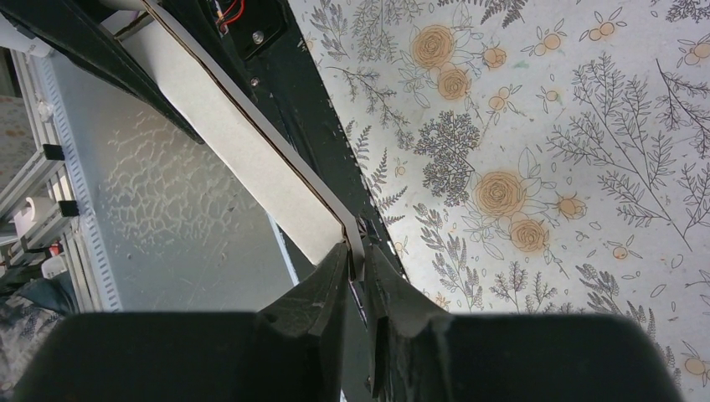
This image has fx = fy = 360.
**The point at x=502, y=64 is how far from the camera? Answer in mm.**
about 306 millimeters

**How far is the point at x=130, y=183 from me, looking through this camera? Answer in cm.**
about 54.7 centimeters

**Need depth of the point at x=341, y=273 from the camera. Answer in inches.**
about 4.4 inches

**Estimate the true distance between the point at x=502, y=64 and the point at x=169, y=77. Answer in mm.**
about 263 millimeters

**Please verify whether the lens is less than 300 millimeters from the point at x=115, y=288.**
no

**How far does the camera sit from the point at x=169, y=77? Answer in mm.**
about 150 millimeters

